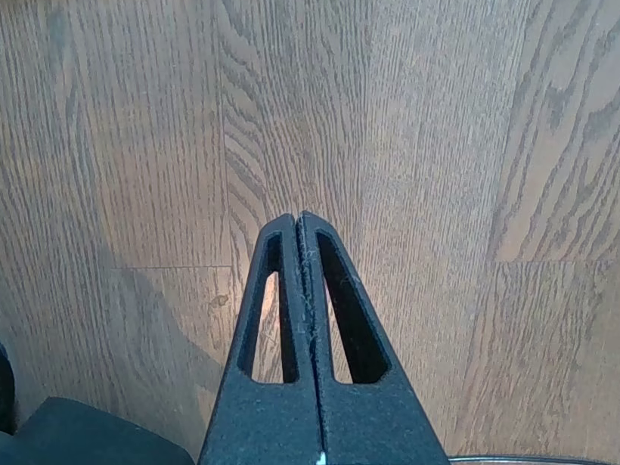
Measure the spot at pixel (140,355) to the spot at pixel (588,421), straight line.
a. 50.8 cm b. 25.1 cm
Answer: a
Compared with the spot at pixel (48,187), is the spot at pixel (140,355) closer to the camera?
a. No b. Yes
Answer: a
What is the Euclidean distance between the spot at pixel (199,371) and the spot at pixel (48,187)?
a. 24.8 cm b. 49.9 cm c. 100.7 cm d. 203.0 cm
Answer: a
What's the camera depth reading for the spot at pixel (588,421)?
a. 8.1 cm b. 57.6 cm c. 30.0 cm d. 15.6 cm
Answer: b
